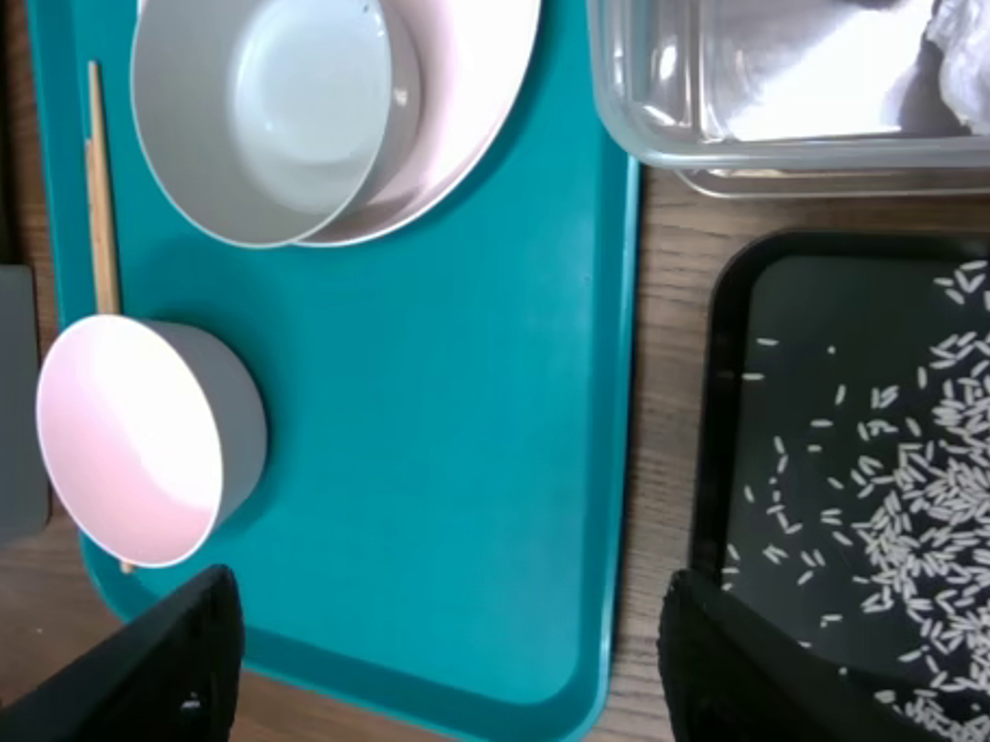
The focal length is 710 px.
- closer_to_gripper the bowl at [146, 408] vs the plate at [465, 3]: plate
